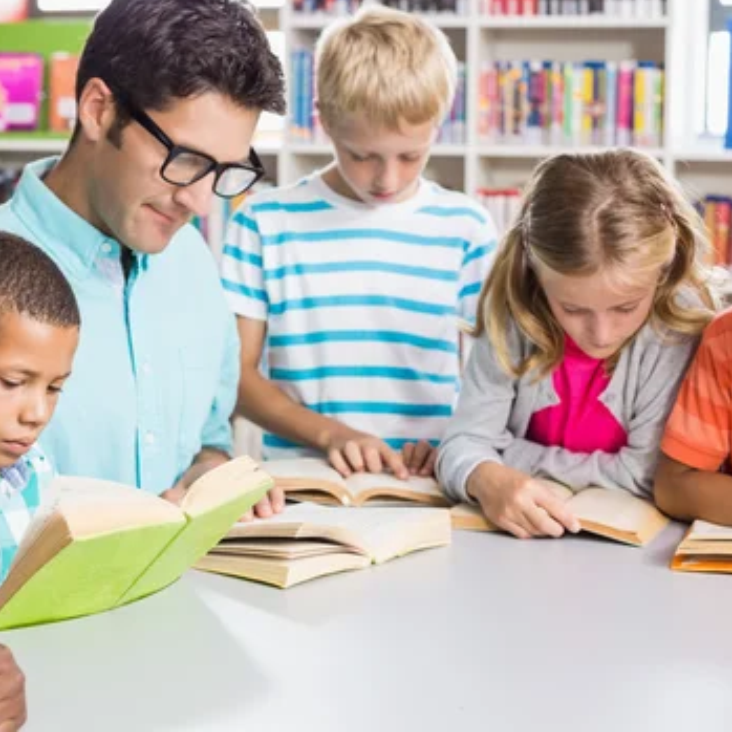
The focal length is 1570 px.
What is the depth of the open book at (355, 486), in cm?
200.4
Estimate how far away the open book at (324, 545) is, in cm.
168.2
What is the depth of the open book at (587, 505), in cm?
187.2
